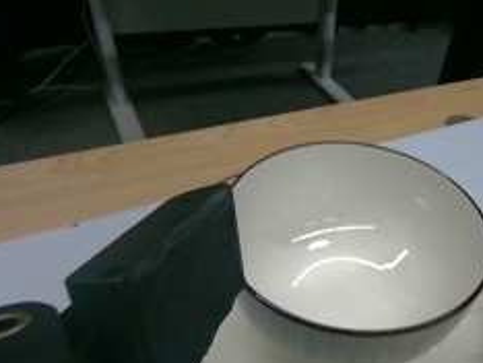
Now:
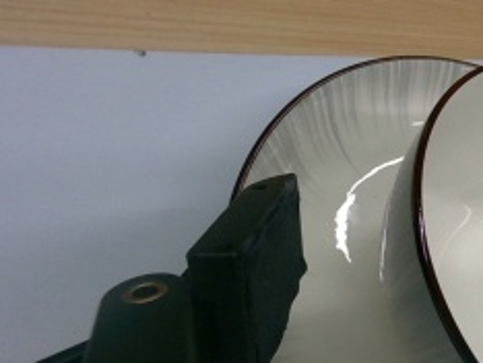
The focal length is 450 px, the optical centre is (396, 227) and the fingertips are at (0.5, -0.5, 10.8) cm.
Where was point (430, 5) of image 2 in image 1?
[284, 134]
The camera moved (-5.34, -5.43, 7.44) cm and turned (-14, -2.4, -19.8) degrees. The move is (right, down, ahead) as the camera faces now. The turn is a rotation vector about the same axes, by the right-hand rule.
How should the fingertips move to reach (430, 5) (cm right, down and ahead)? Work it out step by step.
Match in image 1: (284, 134)
Lens distortion: small
With the camera's turn undone = (284, 134) rotated by (14, 2.4, 19.8) degrees = (355, -19)
Disparity in x = 355 − 430 = -75 px
Pixels from centre = 355 − 396 = -41 px
Depth = (focal length × move right − pixels from centre × move ahead) ÷ disparity = (450 × (-5.34) − (-41) × 7.44) ÷ (-75) = (-2403 − (-305.04)) ÷ (-75) = -2097.96 ÷ (-75) = 28.0 cm
Right of the camera = (x − centre x) × depth ÷ focal length = (430 − 396) × 28.0 ÷ 450 = 2.1 cm
Down from the camera = (y − centre y) × depth ÷ focal length = (5 − 227) × 28.0 ÷ 450 = -13.8 cm
Offset = (right, down, depth) − fingertips = (2.1, -13.8, 28.0) − (0.5, -0.5, 10.8) = (1.6, -13.3, 17.2) cm
Between the fingers? no
